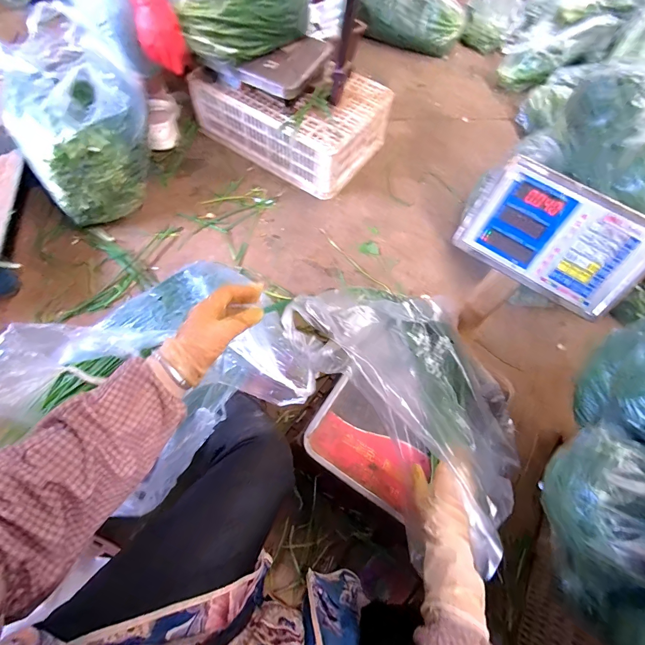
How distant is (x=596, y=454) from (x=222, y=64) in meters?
1.204

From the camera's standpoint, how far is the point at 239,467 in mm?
449

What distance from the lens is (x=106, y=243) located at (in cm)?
99.3

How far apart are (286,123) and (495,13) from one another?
4.390 ft

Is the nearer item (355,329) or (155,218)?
(355,329)

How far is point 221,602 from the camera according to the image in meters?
0.382

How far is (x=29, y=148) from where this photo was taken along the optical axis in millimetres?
798

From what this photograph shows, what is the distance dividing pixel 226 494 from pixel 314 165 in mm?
948

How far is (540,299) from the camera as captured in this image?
93.7 cm

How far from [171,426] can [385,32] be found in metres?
1.831

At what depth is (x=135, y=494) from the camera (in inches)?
19.79

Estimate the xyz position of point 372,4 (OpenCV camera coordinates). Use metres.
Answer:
(0.213, -1.340, 1.446)

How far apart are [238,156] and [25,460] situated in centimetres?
111.9

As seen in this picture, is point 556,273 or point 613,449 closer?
point 613,449

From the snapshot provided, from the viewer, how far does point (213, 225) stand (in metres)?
1.049

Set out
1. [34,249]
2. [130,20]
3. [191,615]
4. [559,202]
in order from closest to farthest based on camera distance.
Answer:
[191,615], [559,202], [130,20], [34,249]

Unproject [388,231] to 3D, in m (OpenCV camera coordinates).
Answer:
(0.226, -0.313, 1.176)

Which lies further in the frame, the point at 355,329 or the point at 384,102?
the point at 384,102

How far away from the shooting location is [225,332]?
378 millimetres

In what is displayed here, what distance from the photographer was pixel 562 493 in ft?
1.254

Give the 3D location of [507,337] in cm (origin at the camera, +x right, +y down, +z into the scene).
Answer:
(51.6, 4.3, 95.9)

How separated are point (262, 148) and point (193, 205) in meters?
0.291

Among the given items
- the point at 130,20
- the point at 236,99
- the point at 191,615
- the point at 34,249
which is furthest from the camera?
the point at 236,99
